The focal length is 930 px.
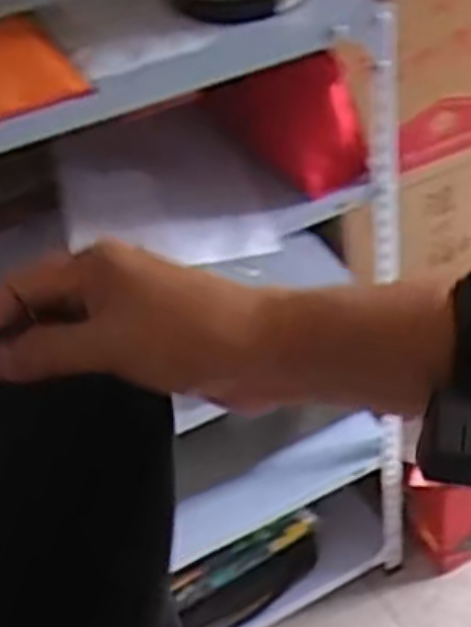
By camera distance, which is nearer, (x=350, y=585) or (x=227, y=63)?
(x=227, y=63)

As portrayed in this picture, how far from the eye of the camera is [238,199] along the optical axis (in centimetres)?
106.4

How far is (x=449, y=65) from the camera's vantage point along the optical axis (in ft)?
4.263

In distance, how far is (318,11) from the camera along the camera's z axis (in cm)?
93.7

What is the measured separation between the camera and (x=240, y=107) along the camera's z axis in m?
0.964

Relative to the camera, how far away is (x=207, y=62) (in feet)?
3.048

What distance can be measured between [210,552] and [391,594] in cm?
31.9

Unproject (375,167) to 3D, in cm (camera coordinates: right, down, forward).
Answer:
(15.7, -16.2, 103.7)

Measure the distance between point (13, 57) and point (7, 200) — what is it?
0.207 m

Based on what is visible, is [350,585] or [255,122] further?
[350,585]

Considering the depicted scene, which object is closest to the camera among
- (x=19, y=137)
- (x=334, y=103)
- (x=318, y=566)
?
(x=19, y=137)

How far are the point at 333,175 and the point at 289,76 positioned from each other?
0.144 metres

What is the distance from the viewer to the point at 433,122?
135.6 centimetres

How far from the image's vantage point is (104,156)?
1029 mm

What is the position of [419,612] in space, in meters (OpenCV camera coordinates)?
(0.300, 0.489, 1.466)

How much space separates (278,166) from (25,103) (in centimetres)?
29.3

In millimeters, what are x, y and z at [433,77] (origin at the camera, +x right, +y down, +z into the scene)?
(281, -332, 1311)

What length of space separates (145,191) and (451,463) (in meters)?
0.762

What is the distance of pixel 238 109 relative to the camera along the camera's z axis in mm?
966

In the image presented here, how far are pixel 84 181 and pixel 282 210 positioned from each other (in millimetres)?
217

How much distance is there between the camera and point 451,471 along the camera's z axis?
34.5 cm

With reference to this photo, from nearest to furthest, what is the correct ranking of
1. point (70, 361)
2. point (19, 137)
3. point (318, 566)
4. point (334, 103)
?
point (70, 361) → point (19, 137) → point (334, 103) → point (318, 566)

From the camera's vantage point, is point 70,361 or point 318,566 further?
point 318,566
